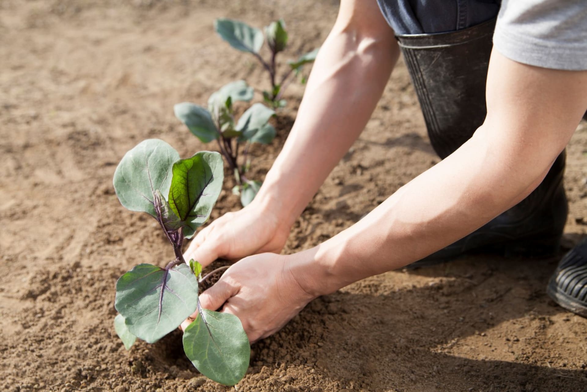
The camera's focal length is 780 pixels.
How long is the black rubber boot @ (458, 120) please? 34 centimeters
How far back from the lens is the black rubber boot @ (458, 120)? 110 centimeters
